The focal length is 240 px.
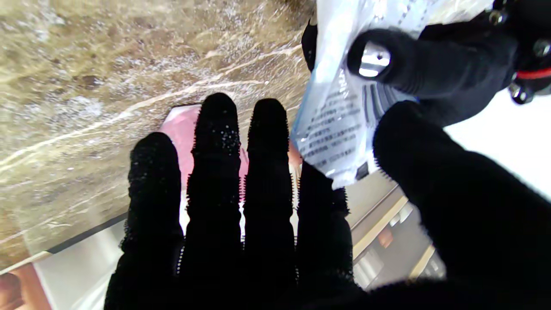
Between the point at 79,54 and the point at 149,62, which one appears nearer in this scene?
the point at 79,54

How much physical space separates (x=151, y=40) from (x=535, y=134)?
1148mm

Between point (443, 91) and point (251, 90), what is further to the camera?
point (251, 90)

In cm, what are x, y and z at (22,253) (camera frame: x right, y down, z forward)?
(-36.9, 15.0, 34.5)

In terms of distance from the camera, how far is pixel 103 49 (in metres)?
0.119

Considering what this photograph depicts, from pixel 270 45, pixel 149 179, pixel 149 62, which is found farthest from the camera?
pixel 270 45

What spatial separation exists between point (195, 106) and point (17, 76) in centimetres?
12.1

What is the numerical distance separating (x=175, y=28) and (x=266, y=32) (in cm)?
7.4

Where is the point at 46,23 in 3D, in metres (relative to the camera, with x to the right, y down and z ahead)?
(-0.090, -0.053, 0.094)

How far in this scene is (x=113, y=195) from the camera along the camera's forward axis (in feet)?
1.097

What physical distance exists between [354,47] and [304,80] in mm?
219

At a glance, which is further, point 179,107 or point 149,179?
point 179,107

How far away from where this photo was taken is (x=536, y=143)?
772 millimetres

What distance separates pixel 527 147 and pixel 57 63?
1207 mm

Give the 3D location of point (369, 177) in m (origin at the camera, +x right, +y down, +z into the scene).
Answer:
(0.384, 0.089, 0.883)

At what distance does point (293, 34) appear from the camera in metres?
0.202

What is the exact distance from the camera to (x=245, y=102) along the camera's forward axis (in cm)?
27.9

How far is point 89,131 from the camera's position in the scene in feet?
0.566

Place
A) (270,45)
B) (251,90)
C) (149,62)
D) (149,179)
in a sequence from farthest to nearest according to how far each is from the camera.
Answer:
(251,90), (270,45), (149,62), (149,179)

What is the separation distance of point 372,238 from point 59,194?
0.803m

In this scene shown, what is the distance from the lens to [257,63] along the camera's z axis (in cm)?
21.4

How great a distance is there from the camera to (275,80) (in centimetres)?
26.7

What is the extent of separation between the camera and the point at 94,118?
163mm
